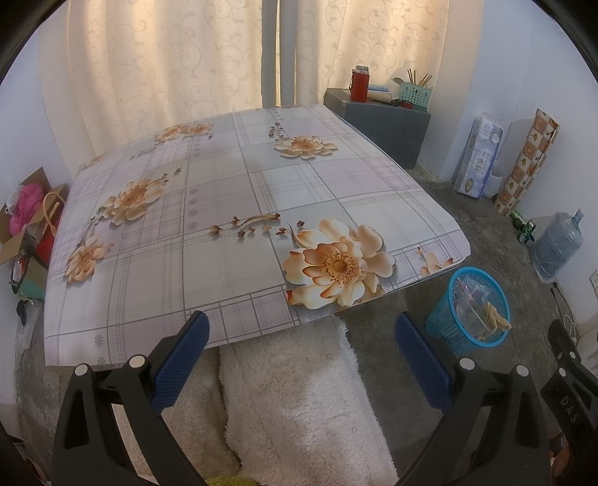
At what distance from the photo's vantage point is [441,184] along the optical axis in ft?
3.778

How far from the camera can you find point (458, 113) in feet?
2.792

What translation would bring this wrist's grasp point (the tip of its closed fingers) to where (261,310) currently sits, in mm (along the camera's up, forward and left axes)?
(-14, 56, 32)

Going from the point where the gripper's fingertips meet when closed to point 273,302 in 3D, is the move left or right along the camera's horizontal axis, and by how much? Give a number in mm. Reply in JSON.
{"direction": "left", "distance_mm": 22}

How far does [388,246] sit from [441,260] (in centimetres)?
6.7

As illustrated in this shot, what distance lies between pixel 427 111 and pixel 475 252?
2.800ft

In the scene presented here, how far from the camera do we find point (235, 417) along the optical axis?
144 mm

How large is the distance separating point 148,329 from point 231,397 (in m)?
0.095

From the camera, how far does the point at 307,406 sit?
0.146 m

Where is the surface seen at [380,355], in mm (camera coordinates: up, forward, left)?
(-302, 590, -234)

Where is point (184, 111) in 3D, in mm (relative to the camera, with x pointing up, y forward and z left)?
(642, 820, 528)

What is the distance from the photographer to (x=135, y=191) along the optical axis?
29.7 centimetres

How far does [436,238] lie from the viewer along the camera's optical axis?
242mm

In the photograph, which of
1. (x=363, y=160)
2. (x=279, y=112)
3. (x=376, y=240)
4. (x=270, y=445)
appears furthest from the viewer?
(x=279, y=112)

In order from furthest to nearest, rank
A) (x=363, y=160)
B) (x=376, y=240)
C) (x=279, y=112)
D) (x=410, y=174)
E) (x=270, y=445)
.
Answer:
(x=410, y=174)
(x=279, y=112)
(x=363, y=160)
(x=376, y=240)
(x=270, y=445)

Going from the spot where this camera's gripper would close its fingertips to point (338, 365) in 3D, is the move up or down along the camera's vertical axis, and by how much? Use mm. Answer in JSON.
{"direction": "down", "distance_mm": 59}

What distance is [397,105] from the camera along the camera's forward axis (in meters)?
0.903

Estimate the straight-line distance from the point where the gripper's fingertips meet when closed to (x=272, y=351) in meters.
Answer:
0.067

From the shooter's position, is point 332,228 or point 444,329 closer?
point 332,228

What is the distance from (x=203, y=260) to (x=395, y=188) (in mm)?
270

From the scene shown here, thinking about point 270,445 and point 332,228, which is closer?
point 270,445

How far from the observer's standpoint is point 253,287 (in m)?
0.200

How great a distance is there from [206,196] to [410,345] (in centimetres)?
28.5

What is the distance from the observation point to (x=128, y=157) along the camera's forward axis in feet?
1.261

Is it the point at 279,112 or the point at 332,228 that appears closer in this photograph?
the point at 332,228

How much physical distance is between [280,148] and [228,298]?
0.281 m

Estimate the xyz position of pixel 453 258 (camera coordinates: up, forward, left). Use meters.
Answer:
(-0.009, 0.227, -0.182)
